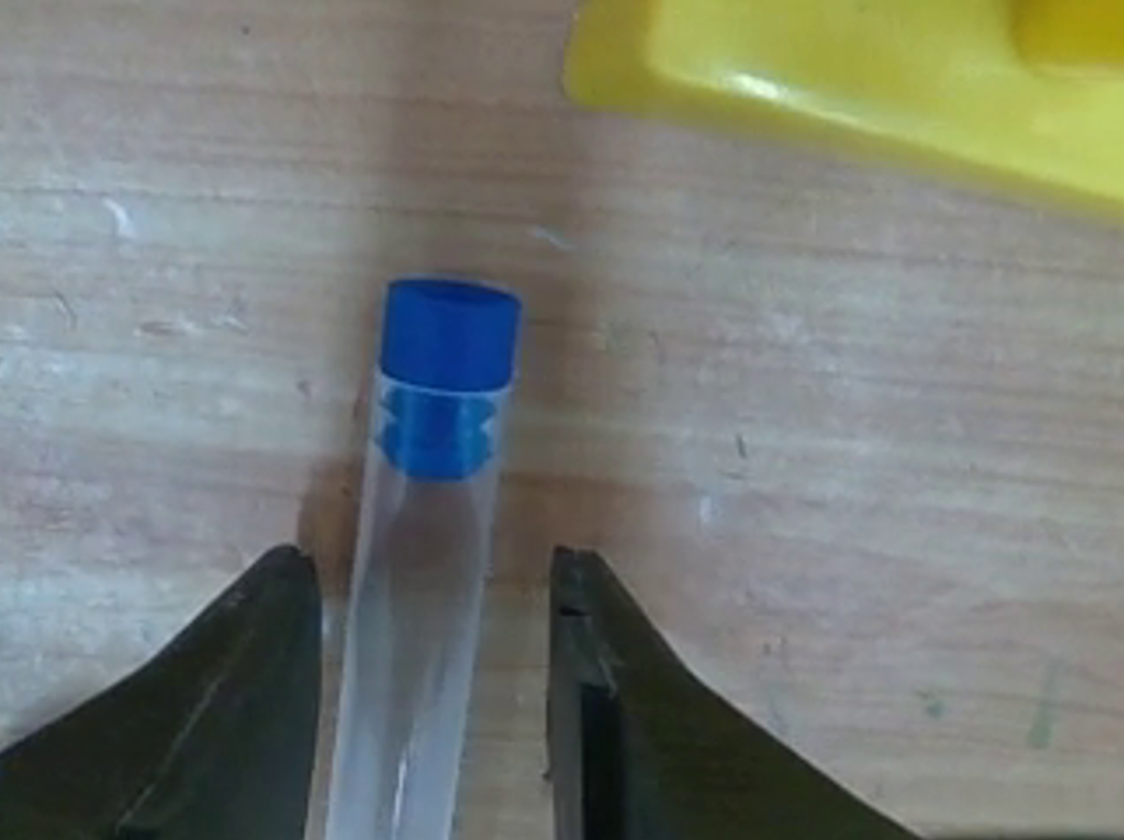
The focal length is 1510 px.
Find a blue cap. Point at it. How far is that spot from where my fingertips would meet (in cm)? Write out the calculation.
Where the fingertips would meet: at (433, 595), depth ~ 14.9 cm
Blue cap: at (449, 320), depth ~ 13.9 cm
Ahead = object depth - fingertip depth = 13.9 - 14.9 = -1.0 cm
Right of the fingertips ~ 0.2 cm
Down from the fingertips ~ -2.7 cm
Total distance = sqrt(ahead**2 + right**2 + down**2) = sqrt((-1.0)**2 + 0.2**2 + (-2.7)**2) = 2.9 cm
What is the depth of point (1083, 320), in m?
0.147
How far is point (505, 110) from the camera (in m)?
0.143
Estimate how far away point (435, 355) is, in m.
0.140
